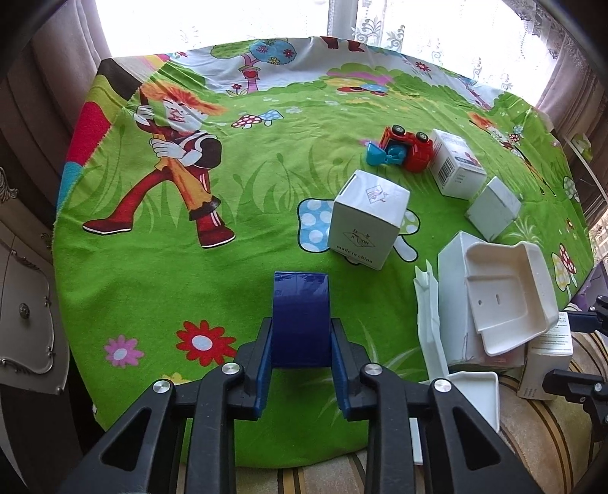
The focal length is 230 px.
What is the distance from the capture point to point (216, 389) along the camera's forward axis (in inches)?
2.62

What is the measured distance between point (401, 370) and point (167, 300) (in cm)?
15.0

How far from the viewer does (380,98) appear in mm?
303

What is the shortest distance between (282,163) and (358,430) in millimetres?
220

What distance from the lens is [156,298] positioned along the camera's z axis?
4.75 inches

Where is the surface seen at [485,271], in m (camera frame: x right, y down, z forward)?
(0.112, 0.005, 0.109)

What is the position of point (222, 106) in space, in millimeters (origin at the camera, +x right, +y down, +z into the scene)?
(-113, -228, 272)

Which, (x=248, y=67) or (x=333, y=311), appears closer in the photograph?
(x=333, y=311)

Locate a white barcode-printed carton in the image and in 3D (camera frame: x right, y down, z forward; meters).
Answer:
(456, 167), at (0.142, -0.086, 0.164)

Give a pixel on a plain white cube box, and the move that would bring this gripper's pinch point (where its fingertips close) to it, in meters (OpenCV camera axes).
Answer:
(492, 207), offset (0.171, -0.084, 0.021)

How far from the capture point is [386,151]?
0.671 ft

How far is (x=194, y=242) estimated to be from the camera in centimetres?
16.2

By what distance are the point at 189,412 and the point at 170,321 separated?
0.068m

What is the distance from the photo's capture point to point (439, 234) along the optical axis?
6.77 inches

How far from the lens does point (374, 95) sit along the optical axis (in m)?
0.309

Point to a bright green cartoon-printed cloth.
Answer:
[152, 266]

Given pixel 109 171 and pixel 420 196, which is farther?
pixel 420 196

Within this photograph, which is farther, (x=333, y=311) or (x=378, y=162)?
(x=378, y=162)

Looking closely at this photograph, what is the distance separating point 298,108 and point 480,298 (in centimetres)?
29.9

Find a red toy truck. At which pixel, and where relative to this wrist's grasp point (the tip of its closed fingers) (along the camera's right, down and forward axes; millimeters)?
(409, 148), offset (107, -146, 61)

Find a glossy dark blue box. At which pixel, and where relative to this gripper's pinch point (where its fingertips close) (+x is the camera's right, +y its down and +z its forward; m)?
(300, 315), offset (0.001, -0.009, -0.019)

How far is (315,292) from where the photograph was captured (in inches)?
4.58

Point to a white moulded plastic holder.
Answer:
(505,293)
